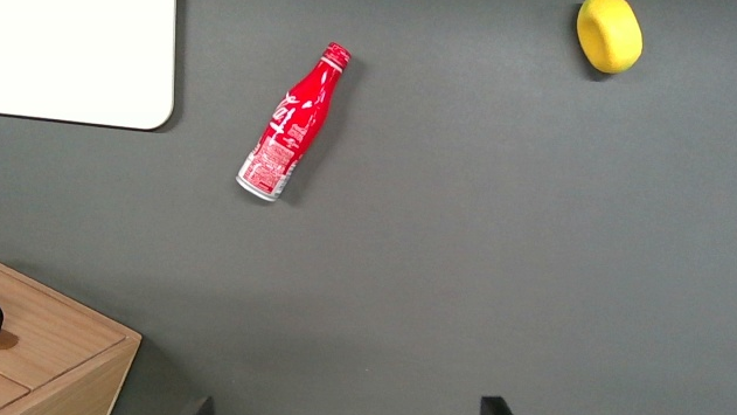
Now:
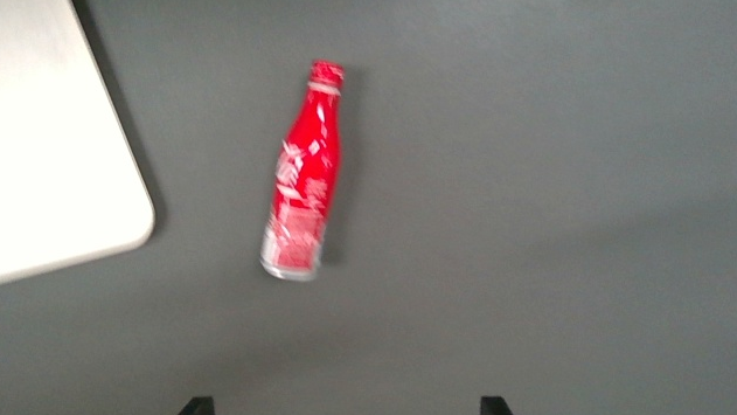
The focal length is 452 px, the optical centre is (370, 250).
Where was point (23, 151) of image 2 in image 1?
[96, 27]
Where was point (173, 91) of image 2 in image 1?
[223, 27]
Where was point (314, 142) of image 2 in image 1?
[309, 101]
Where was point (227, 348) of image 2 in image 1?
[183, 237]
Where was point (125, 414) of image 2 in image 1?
[81, 261]
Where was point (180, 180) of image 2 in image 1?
[201, 93]
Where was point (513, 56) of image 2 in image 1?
[479, 96]
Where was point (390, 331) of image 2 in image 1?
[315, 273]
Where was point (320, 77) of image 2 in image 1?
[331, 55]
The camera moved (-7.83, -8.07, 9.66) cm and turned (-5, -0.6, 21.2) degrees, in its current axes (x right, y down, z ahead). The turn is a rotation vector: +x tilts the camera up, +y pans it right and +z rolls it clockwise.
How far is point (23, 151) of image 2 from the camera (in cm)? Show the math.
Same point in image 1: (96, 27)
Lens distortion: small
Corrected for the turn = (96, 27) rotated by (5, 0.6, -21.2) degrees = (21, 98)
Shift in y = 98 - 151 = -53 px
Pixels from centre = 98 - 250 = -152 px
Depth = (focal length * move down - pixels from centre * move ahead) / shift = (452 * (-8.07) - (-152) * 9.66) / (-53) = (-3647.64 - (-1468.32)) / (-53) = -2179.32 / (-53) = 41.1 cm
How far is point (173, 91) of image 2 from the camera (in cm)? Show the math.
Same point in image 1: (223, 27)
Lens distortion: small
Corrected for the turn = (223, 27) rotated by (5, 0.6, -21.2) degrees = (141, 49)
Shift in y = 49 - 91 = -42 px
Pixels from centre = 49 - 250 = -201 px
Depth = (focal length * move down - pixels from centre * move ahead) / shift = (452 * (-8.07) - (-201) * 9.66) / (-42) = (-3647.64 - (-1941.66)) / (-42) = -1705.98 / (-42) = 40.6 cm
